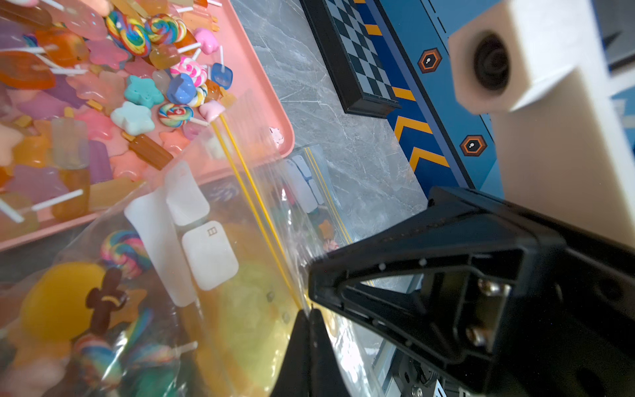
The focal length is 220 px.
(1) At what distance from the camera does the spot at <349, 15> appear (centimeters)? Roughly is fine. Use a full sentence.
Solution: The distance from the camera to the spot at <349, 15> is 44 centimeters.
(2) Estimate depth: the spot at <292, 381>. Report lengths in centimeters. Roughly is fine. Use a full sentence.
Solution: The camera sees the spot at <292, 381> at a depth of 6 centimeters.
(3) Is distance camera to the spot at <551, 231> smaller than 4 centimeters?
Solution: No.
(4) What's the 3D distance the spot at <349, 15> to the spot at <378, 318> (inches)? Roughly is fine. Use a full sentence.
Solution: The segment joining the spot at <349, 15> and the spot at <378, 318> has a length of 20 inches.
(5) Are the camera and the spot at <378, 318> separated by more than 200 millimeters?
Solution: No.
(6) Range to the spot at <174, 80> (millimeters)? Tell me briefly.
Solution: The depth of the spot at <174, 80> is 177 millimeters.
